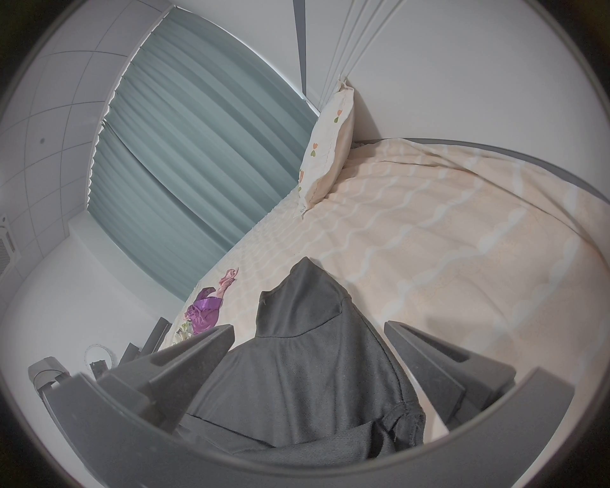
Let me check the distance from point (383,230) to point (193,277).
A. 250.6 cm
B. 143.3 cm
A. 250.6 cm

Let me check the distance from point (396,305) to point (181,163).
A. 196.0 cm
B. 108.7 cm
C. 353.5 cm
A. 196.0 cm

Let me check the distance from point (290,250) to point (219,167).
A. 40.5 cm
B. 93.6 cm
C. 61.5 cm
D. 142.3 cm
D. 142.3 cm

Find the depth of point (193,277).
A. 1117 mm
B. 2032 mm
B. 2032 mm

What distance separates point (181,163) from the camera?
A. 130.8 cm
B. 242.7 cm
A. 130.8 cm

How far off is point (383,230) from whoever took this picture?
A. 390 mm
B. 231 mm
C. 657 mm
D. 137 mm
B. 231 mm

